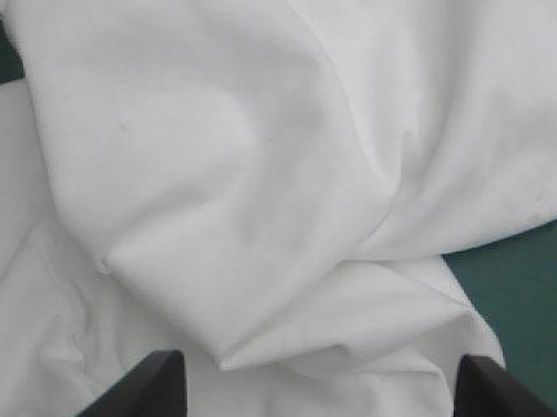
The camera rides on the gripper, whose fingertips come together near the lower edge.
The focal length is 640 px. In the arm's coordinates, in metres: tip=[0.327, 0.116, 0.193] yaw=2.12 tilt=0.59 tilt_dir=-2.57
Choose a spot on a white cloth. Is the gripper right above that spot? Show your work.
White cloth: at (433, 119)
Spot straight below the gripper: (317, 389)
Gap right in the image ~ 0.042 m
Gap up in the image ~ 0.100 m
Image right, in the arm's axes = (cos(yaw), sin(yaw)) = (cos(2.12), sin(2.12)) = (-0.522, 0.853)
Image up, in the arm's axes = (-sin(yaw), cos(yaw)) = (-0.853, -0.522)
Move = gap right * image right + gap up * image up = 0.042 * (-0.522, 0.853) + 0.100 * (-0.853, -0.522) = (-0.107, -0.016) m
Target = tip + move = (0.327, 0.116) + (-0.107, -0.016) = (0.220, 0.100) m
Length of the move = sqrt((-0.107)**2 + (-0.016)**2) = 0.108 m
Lined up (within 0.02 m)? 0.108 >= 0.02, so no
